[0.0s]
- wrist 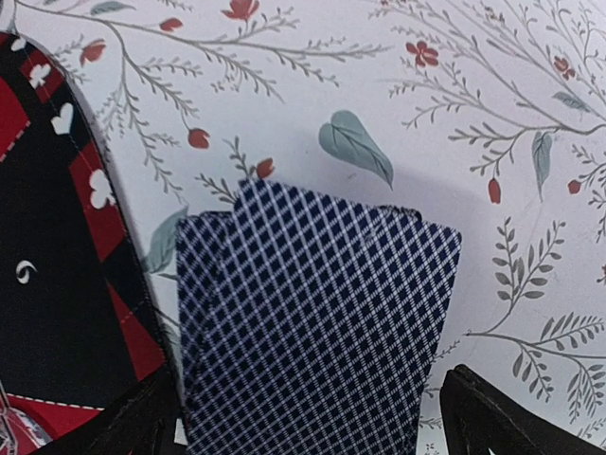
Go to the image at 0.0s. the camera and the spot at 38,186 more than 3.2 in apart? Yep
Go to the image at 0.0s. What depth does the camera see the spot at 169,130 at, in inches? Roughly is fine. 4
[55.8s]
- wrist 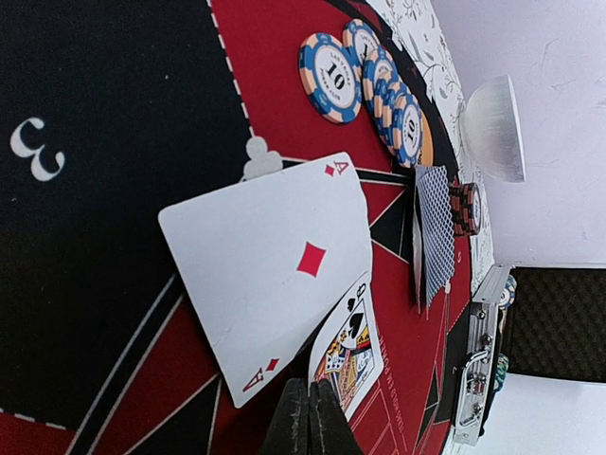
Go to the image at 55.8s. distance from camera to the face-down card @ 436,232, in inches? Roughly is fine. 7
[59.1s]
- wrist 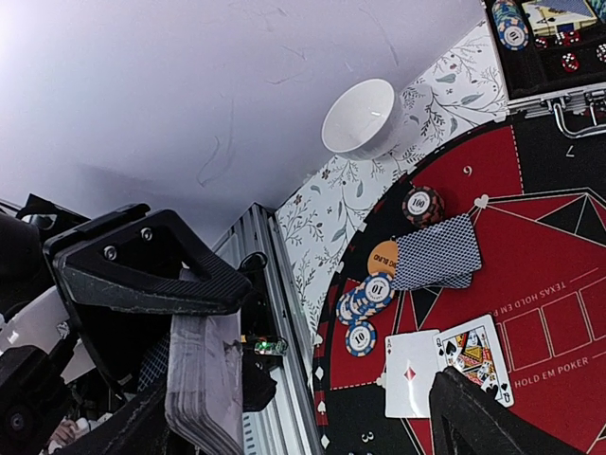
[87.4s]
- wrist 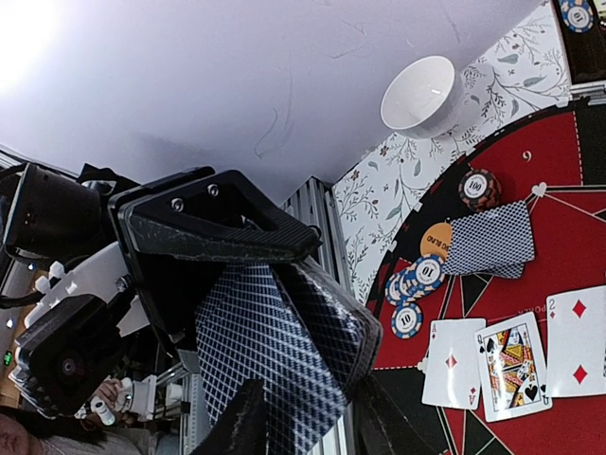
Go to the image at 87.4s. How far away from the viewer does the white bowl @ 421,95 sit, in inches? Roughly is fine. 15
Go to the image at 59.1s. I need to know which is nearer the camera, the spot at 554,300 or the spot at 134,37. spot at 554,300
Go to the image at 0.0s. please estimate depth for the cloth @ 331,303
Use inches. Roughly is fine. 3
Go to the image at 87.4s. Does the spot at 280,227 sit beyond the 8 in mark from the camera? Nope
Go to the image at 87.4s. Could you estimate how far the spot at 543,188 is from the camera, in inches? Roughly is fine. 10
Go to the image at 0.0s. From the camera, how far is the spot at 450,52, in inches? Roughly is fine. 5
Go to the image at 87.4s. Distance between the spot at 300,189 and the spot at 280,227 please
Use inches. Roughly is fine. 21
